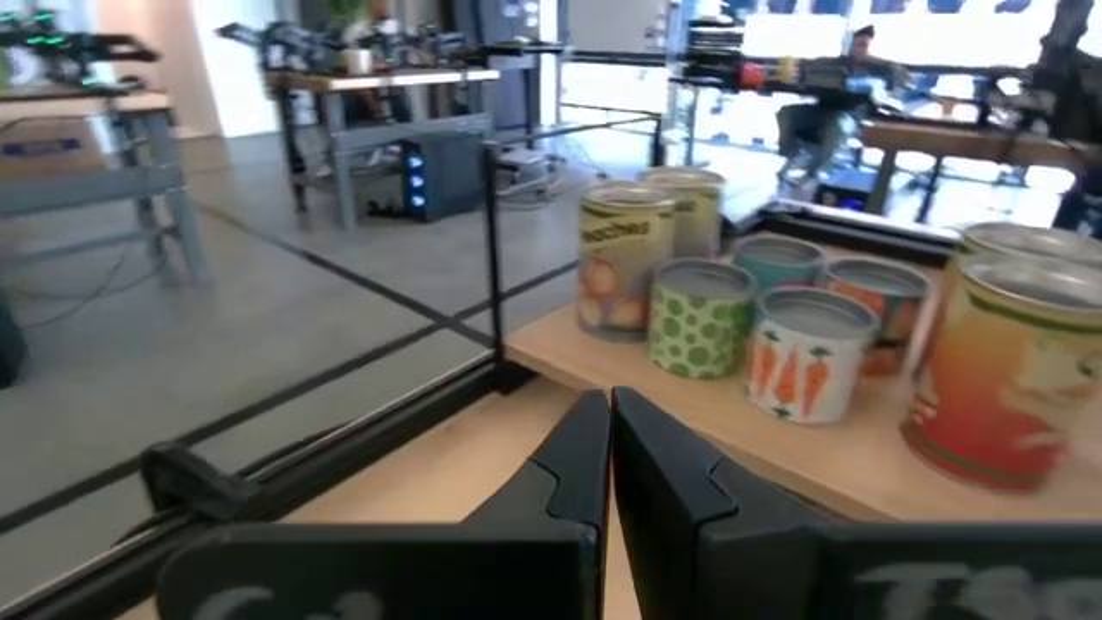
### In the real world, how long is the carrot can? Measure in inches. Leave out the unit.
3.2

